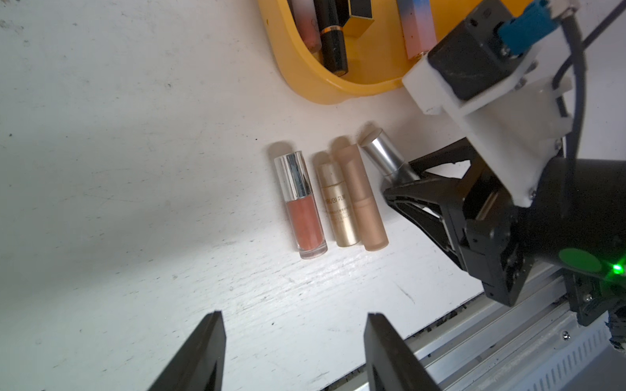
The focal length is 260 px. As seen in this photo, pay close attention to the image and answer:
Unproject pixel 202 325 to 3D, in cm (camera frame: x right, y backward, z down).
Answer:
(-3.6, -8.9, 4.0)

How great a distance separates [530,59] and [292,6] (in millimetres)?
157

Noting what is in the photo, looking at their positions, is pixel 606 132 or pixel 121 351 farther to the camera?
pixel 606 132

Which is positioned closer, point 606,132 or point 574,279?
point 574,279

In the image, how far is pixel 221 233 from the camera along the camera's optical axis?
0.633ft

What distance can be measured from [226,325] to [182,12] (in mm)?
214

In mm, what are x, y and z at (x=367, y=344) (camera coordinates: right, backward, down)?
(19, -97, 49)

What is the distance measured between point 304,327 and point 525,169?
18.0 cm

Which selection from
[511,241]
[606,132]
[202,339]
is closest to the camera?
[202,339]

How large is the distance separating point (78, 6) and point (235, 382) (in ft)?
0.857

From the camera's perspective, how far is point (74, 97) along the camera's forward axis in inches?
6.25

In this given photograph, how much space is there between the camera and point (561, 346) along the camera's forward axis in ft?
1.078

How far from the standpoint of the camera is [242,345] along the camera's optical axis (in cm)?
20.0

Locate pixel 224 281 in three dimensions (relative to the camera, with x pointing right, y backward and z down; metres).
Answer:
(-0.065, -0.195, 0.058)

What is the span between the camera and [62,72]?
0.512 feet

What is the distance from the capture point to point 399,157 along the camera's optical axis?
0.226m

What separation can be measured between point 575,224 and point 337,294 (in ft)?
0.515

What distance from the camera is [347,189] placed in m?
0.218

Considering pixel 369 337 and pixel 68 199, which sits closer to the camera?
pixel 369 337

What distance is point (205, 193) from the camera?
0.188 meters

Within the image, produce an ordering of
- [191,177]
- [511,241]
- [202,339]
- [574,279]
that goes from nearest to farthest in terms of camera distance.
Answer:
[202,339]
[511,241]
[191,177]
[574,279]

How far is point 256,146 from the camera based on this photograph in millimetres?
201

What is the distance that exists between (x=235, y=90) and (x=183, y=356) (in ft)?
0.552
